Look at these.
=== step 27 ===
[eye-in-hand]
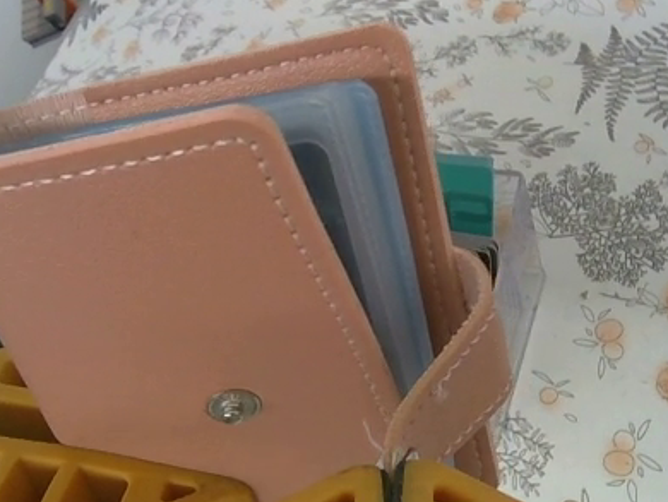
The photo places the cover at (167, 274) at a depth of 10 cm.
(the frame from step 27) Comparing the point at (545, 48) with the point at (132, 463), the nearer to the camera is the point at (132, 463).
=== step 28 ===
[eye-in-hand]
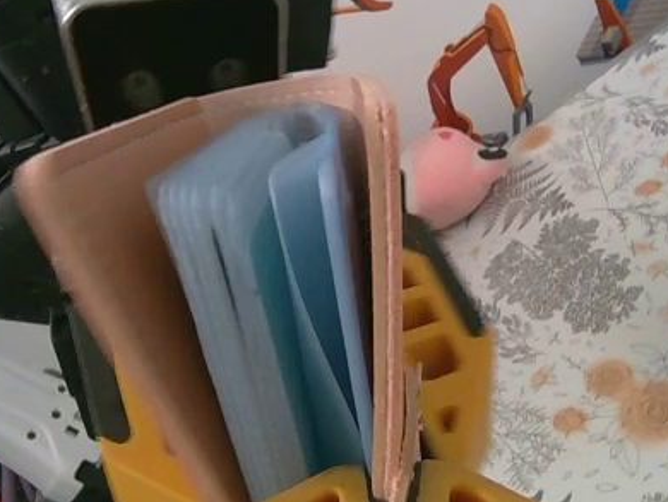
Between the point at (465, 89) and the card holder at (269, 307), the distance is 72 cm.
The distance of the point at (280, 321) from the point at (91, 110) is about 9 cm.
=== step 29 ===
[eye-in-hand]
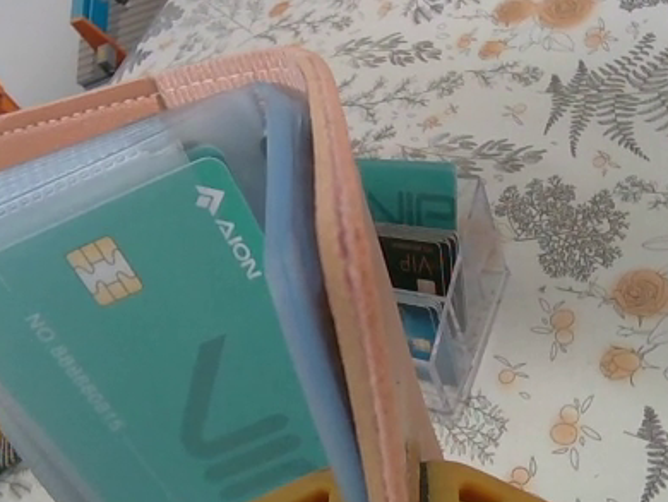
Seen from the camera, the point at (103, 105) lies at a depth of 12 cm.
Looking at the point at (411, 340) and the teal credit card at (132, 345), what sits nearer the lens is the teal credit card at (132, 345).
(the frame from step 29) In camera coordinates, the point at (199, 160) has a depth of 11 cm.
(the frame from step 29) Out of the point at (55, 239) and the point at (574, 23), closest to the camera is the point at (55, 239).
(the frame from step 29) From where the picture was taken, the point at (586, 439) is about 31 cm away.
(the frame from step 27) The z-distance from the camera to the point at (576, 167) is 36 cm.
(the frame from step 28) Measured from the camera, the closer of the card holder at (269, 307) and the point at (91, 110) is the card holder at (269, 307).
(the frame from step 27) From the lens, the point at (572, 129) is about 37 cm away.
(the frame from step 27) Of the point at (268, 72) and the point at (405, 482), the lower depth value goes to the point at (405, 482).
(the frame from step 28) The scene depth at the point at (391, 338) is 8 cm.
